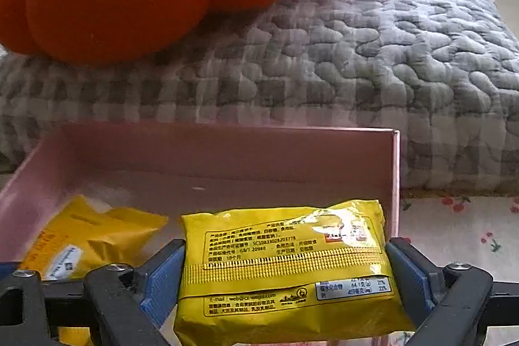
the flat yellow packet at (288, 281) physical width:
2.4 inches
